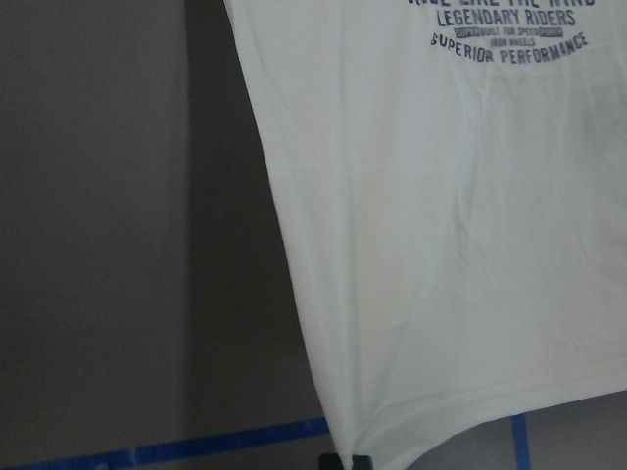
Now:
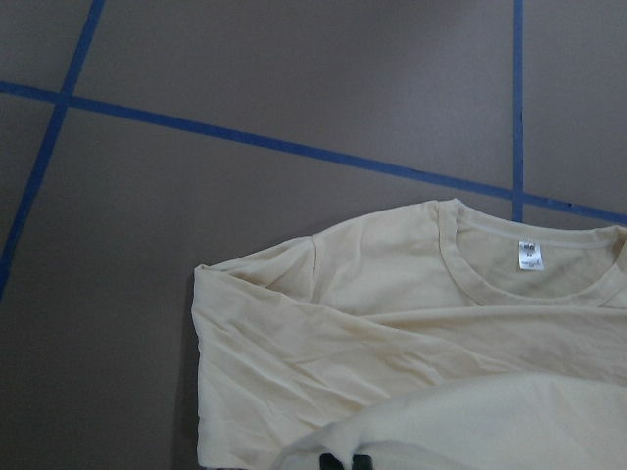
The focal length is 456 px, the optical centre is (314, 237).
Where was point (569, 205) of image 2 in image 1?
out of view
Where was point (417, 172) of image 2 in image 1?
out of view
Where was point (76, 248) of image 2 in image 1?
out of view
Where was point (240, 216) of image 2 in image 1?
out of view
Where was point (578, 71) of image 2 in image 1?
out of view
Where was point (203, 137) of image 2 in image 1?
out of view
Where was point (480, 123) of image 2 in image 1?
out of view
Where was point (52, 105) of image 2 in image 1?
out of view
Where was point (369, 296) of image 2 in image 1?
out of view
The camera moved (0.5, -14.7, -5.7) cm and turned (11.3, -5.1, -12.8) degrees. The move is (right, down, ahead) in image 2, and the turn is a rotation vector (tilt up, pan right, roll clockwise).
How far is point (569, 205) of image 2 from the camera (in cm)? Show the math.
Same point in image 1: out of view, so can't triangulate
Depth by eye ≈ 42.3 cm
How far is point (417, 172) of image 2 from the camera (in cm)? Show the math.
Same point in image 1: out of view, so can't triangulate
Depth by eye ≈ 40.7 cm
